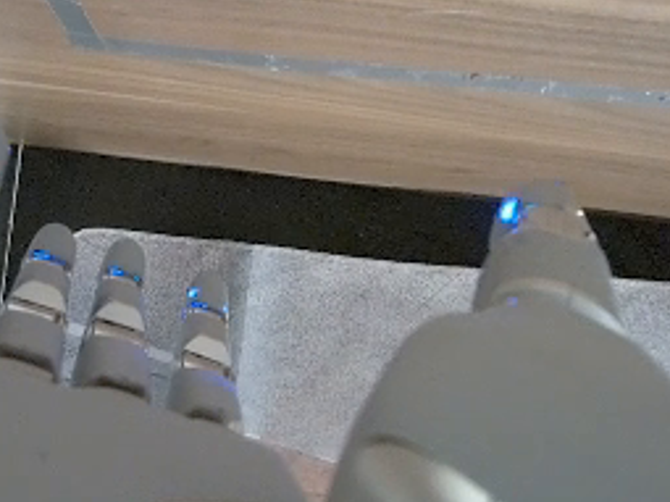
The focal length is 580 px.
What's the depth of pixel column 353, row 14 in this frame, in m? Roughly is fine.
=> 0.29 m
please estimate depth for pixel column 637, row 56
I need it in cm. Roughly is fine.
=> 32 cm
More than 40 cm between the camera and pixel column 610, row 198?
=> yep
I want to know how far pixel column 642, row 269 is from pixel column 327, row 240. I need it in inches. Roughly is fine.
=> 11 in
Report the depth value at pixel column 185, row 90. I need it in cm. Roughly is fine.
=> 39 cm
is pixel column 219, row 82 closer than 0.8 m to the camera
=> yep
